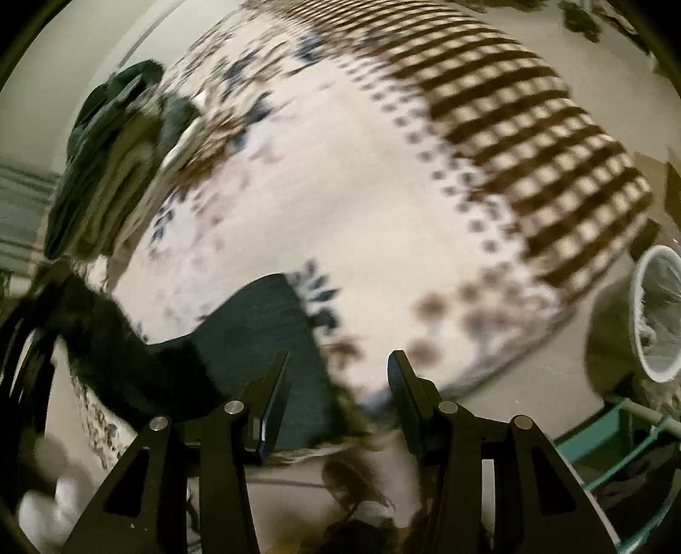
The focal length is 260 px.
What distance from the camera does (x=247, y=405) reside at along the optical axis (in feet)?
0.257

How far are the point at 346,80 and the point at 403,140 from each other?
0.114 metres

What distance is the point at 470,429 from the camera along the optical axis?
0.064m

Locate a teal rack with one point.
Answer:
[617, 431]

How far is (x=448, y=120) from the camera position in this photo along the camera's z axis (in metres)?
0.191

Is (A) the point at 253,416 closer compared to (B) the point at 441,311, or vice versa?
(A) the point at 253,416

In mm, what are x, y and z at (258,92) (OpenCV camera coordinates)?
(-115, -273, 287)

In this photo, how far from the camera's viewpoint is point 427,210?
202 mm

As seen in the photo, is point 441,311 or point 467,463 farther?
point 441,311

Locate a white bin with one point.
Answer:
[656,315]

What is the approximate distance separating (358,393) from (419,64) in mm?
335

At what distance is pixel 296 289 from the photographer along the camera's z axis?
24.2cm

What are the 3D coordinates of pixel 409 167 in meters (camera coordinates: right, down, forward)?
(0.060, -0.102, 0.207)

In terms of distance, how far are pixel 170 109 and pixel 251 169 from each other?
0.745ft

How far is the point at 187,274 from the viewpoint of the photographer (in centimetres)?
30.6

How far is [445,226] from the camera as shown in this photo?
19.6cm

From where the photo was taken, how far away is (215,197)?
0.962ft

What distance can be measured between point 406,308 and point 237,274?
7.02 inches

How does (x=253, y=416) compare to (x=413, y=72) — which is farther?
(x=413, y=72)
